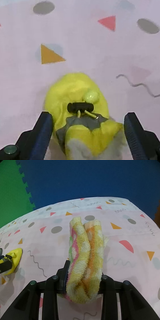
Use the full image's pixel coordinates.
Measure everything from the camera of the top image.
Question: Which has more distance from the camera: the pink patterned tablecloth near (x=61, y=25) or the yellow slipper near (x=83, y=122)?
Answer: pink patterned tablecloth

Question: What's the depth to point (x=136, y=15)? In millimeters, please. Just the number.
Answer: 229

Question: how far away is point (x=120, y=32) from the camera in this shot
In millimeters, please. Just the number.
Answer: 207

Question: Which is closer: point (x=138, y=156), point (x=53, y=60)?
Answer: point (x=138, y=156)

Question: Measure the yellow slipper near (x=83, y=122) to the pink patterned tablecloth near (x=61, y=25), straight line. In millimeters, please. Just the number.
Answer: 138

Question: Depth reading at point (x=90, y=129)? In millimeters, please. Just the number.
Answer: 112

Question: What's farther from the viewpoint: point (x=67, y=62) or point (x=3, y=122)?
Answer: point (x=67, y=62)

